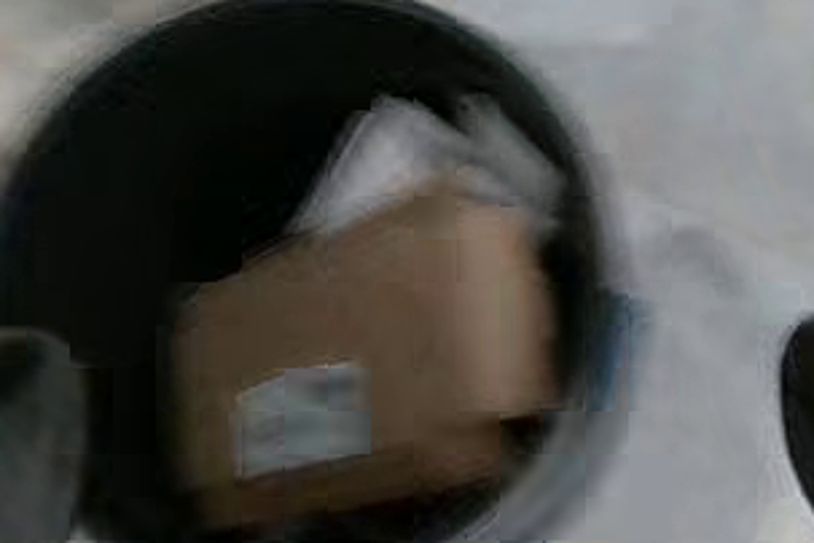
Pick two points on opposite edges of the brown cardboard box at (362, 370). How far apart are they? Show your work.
Real size: about 15.4 cm
Opposite edges: (329, 237), (394, 497)
Size in pixels = sqrt((394 - 329)^2 + (497 - 237)^2) = 268 px
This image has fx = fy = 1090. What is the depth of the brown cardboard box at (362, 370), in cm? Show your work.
Depth = focal length * real size / size in pixels = 1090 * 15.4 / 268 = 62.6 cm
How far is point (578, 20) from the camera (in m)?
0.851
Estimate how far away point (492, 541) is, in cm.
47.3
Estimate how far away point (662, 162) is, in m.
0.817
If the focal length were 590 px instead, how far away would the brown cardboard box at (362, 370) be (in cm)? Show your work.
Depth = focal length * real size / size in pixels = 590 * 15.4 / 268 = 33.9 cm
